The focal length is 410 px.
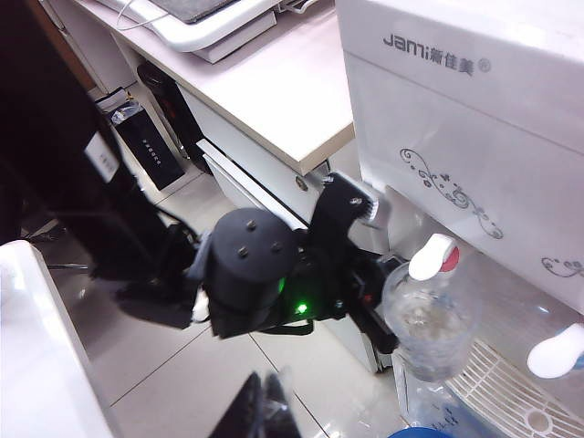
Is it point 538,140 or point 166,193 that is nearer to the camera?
point 538,140

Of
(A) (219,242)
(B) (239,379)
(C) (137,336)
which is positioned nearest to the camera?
(A) (219,242)

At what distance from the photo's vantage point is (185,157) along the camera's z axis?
1.789m

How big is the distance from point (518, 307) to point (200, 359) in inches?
39.04

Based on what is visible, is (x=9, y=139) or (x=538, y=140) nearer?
(x=538, y=140)

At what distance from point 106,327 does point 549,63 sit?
1429mm

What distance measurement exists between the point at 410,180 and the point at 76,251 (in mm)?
1621

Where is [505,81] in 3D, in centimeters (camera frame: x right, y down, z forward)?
(9.4, -6.1, 18.7)

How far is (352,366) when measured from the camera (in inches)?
41.93

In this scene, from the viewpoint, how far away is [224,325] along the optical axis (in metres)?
0.314

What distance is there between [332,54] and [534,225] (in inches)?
16.91

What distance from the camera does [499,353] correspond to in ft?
1.471

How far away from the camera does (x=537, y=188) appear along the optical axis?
0.209m

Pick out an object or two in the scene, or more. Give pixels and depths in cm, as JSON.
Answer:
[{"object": "drip grille", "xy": [497, 387], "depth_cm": 43.6}]

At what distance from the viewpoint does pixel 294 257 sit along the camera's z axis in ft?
0.946

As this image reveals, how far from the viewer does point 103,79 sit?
76.95 inches

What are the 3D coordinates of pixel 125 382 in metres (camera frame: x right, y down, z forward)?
(-0.493, 0.474, 1.198)

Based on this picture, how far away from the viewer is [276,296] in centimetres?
30.1
